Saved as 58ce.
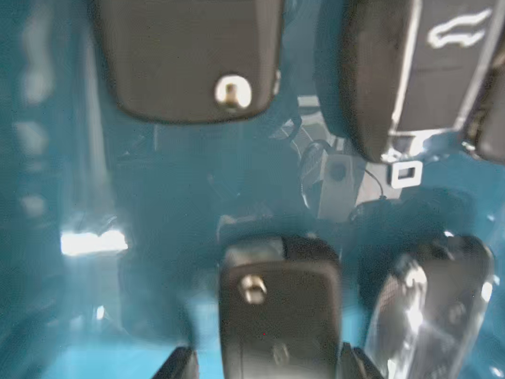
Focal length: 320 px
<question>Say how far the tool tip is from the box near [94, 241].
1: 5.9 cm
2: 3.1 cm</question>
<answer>1</answer>
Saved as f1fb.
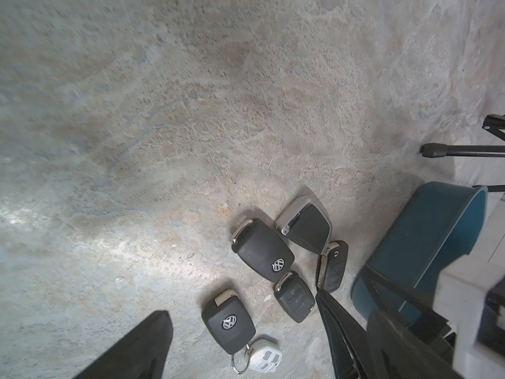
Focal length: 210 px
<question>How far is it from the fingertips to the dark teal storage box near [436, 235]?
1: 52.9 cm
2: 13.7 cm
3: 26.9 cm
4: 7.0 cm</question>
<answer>3</answer>
